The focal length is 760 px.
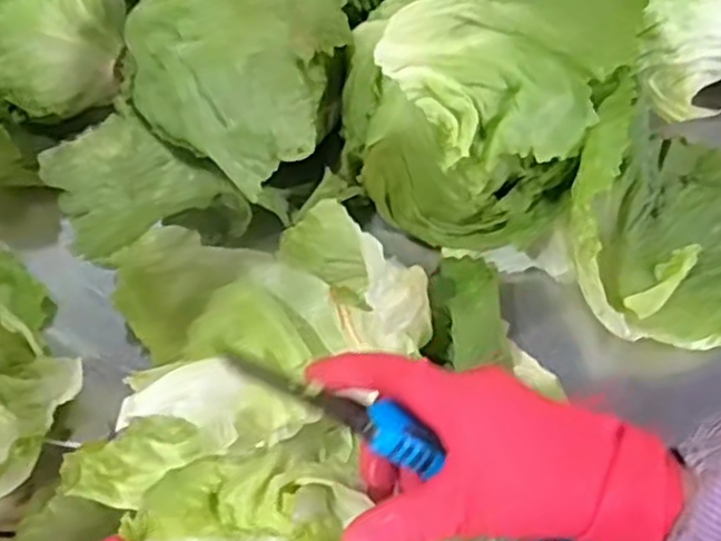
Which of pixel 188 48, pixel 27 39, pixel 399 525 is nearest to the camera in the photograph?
pixel 399 525

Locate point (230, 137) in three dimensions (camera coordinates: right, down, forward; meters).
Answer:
(-0.082, -0.085, 0.506)

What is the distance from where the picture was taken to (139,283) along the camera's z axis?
586mm

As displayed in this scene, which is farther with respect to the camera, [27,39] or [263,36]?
[27,39]

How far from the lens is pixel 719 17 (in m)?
0.513

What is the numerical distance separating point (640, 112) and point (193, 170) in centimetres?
32.1

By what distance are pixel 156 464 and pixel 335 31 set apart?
326 millimetres

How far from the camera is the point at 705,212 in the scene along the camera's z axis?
0.576m

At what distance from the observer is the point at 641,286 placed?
55.7cm

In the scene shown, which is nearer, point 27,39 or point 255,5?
point 255,5

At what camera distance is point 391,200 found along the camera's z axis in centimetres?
56.9

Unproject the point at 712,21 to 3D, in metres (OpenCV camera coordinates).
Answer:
(0.240, -0.169, 0.511)

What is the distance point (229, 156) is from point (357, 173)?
9.4 cm

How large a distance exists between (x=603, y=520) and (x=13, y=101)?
504 millimetres

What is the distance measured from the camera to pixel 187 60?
496 millimetres

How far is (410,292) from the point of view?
496mm

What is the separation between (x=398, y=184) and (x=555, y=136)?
11.7 centimetres

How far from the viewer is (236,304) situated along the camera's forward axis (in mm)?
540

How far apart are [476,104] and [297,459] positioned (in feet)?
0.867

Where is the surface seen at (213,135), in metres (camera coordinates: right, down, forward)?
(-0.093, -0.086, 0.504)

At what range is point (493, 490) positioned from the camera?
11.48 inches

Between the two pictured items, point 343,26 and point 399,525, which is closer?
point 399,525

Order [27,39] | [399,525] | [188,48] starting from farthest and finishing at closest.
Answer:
[27,39], [188,48], [399,525]
